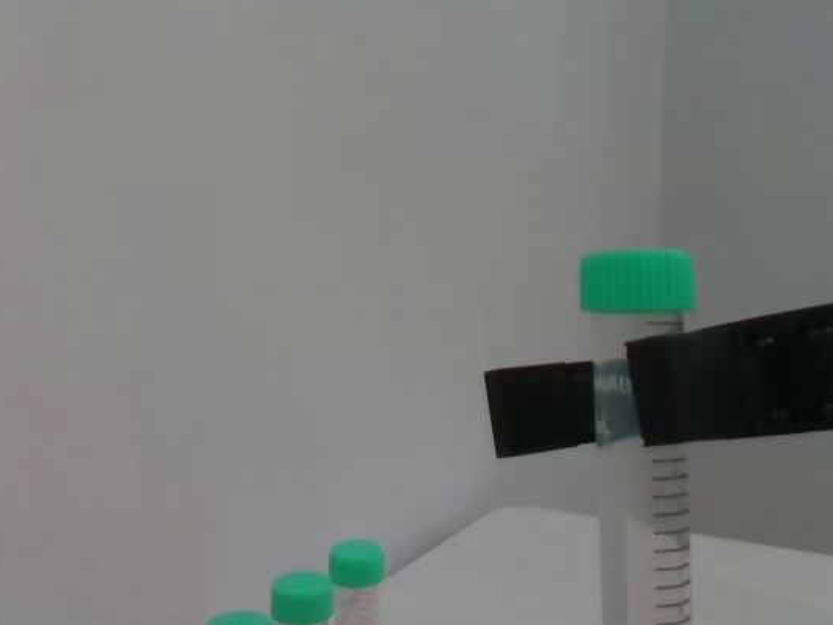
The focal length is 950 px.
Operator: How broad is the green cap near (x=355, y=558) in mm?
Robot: The width of the green cap near (x=355, y=558) is 22 mm.
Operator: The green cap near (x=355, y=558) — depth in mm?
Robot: In this image, the depth of the green cap near (x=355, y=558) is roughly 372 mm.
